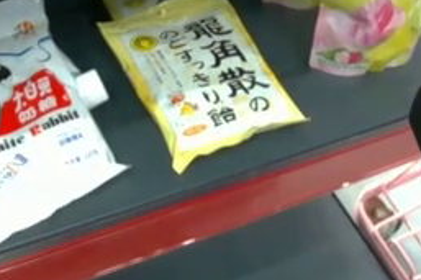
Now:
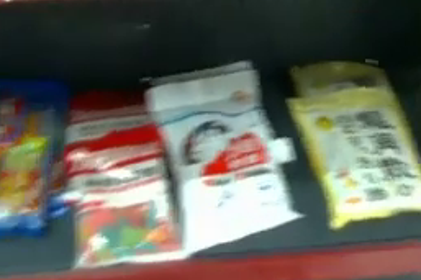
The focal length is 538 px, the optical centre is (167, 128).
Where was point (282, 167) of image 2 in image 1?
[91, 112]
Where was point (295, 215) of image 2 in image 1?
[118, 168]
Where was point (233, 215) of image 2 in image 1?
[30, 186]
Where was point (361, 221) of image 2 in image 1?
[211, 155]
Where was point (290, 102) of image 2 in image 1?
[101, 26]
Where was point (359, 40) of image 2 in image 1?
out of view
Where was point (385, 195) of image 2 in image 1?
[236, 115]
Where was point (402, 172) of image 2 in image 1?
[252, 83]
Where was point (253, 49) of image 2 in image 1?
out of view
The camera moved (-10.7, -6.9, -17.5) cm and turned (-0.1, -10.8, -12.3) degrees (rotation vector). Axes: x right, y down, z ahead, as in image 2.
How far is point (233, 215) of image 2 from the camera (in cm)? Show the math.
Match in image 1: (30, 186)
Lens distortion: small
With the camera's turn undone = (30, 186) rotated by (0.1, 10.8, 12.3) degrees = (125, 164)
Disparity in x = 125 - 233 = -108 px
Pixels from centre = 125 - 167 = -42 px
Depth = (focal length · move right - pixels from centre · move ahead) / disparity = (538 · (-10.7) - (-42) · (-17.5)) / (-108) = (-5756.6 - 735) / (-108) = -6491.6 / (-108) = 60.1 cm
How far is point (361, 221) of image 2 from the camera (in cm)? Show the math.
Match in image 1: (211, 155)
Lens distortion: small
With the camera's turn undone = (211, 155) rotated by (0.1, 10.8, 12.3) degrees = (308, 175)
Disparity in x = 308 - 361 = -53 px
Pixels from centre = 308 - 167 = 141 px
Depth = (focal length · move right - pixels from centre · move ahead) / disparity = (538 · (-10.7) - 141 · (-17.5)) / (-53) = (-5756.6 - (-2467.5)) / (-53) = -3289.1 / (-53) = 62.1 cm
